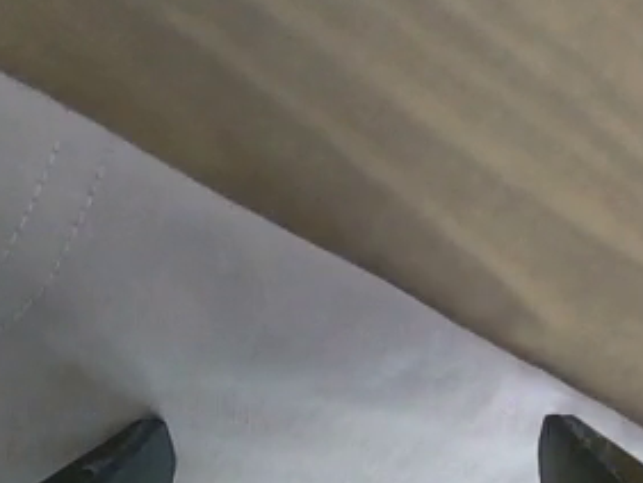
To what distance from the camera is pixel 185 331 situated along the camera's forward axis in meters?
0.15

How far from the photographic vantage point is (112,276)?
0.469 feet

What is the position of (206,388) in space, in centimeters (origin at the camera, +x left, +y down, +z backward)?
(2.0, 2.5, -15.5)

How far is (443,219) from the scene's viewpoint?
172 mm

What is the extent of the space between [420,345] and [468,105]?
47mm

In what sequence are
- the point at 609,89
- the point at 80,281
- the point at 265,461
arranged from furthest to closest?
the point at 609,89, the point at 265,461, the point at 80,281

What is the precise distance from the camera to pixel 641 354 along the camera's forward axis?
0.666 feet

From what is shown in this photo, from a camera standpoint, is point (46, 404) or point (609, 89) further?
point (609, 89)

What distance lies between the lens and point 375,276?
0.549 feet

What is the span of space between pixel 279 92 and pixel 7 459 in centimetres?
7.5

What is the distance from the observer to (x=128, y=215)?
143mm

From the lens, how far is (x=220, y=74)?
0.15m

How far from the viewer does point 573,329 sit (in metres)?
0.19

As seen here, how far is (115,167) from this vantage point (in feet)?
0.47

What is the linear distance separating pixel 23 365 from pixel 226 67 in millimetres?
58

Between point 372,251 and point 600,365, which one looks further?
point 600,365

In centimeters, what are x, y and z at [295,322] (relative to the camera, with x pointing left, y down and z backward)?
(0.5, 1.4, -16.1)

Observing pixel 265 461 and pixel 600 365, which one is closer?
pixel 265 461

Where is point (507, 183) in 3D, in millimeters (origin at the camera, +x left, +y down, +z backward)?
(-37, -12, -178)

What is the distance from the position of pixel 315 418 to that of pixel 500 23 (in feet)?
0.27

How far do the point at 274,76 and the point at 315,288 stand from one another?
0.04m

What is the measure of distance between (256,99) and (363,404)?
6.1cm

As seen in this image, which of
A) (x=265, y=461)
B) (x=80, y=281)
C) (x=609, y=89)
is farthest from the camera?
(x=609, y=89)
